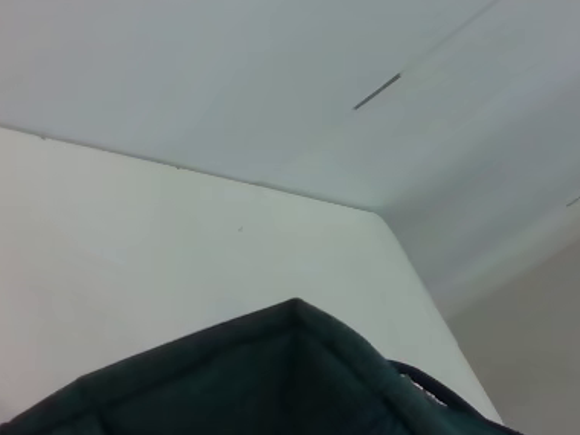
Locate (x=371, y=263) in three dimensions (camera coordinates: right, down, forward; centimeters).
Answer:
(7.6, 4.3, 86.6)

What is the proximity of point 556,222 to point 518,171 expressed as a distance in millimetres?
320

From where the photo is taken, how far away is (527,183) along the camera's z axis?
108.4 cm

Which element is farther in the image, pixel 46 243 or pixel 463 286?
pixel 463 286

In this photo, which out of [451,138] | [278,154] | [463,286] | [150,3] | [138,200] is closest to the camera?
[150,3]

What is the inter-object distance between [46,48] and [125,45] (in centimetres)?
4.4

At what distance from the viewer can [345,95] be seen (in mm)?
665

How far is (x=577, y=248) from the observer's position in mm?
1456

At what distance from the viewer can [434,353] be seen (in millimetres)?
868

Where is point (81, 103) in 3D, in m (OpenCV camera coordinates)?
(-0.117, -0.064, 0.528)

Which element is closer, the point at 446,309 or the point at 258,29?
the point at 258,29

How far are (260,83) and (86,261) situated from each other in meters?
0.17

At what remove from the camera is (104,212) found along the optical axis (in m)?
0.55

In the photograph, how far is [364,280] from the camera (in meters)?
0.82

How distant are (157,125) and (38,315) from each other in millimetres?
178

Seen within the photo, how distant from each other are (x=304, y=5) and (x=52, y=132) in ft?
0.53

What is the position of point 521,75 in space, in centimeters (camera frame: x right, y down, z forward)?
(19.3, -11.9, 77.5)

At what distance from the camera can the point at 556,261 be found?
1.47m

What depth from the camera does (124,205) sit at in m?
0.57

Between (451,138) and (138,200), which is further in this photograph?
(451,138)

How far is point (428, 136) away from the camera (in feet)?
2.67

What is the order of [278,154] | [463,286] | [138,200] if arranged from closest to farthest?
[138,200], [278,154], [463,286]

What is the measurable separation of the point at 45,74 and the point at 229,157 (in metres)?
0.21
